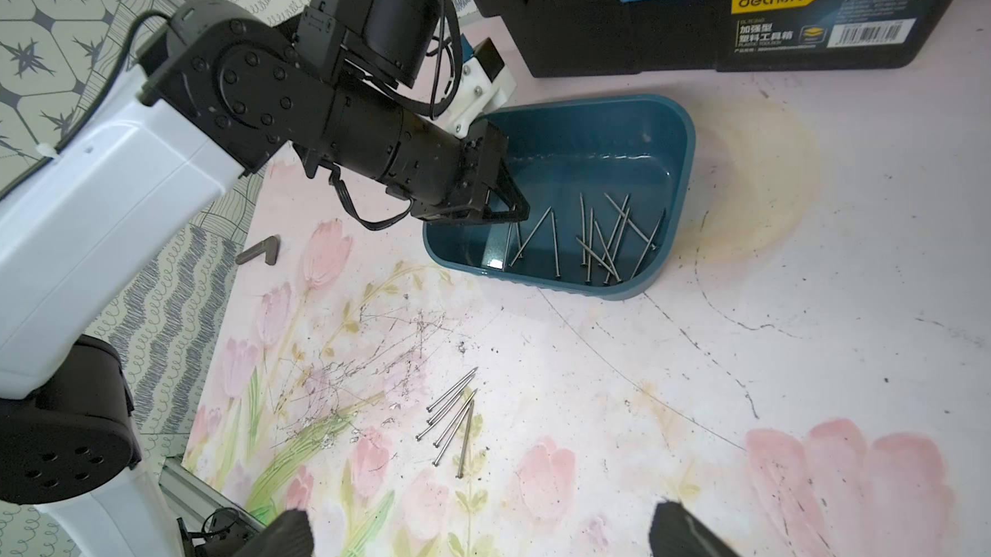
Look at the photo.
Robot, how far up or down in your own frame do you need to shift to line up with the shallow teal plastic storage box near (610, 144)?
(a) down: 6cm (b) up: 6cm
(b)
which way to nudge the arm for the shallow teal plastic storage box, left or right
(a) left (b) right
(b)
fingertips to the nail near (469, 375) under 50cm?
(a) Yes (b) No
(a)
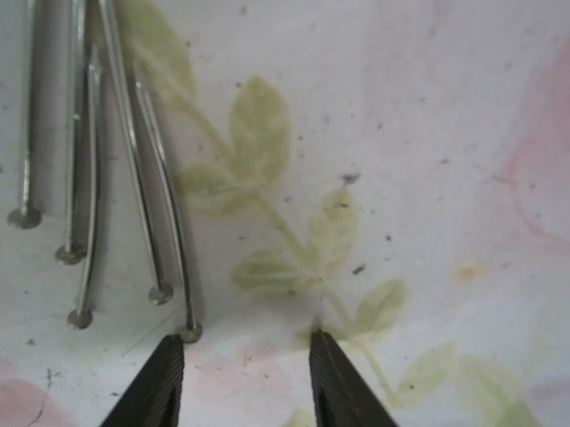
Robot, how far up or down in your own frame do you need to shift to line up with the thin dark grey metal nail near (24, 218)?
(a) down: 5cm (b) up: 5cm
(b)
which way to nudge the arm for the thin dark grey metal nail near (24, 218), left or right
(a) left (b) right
(a)
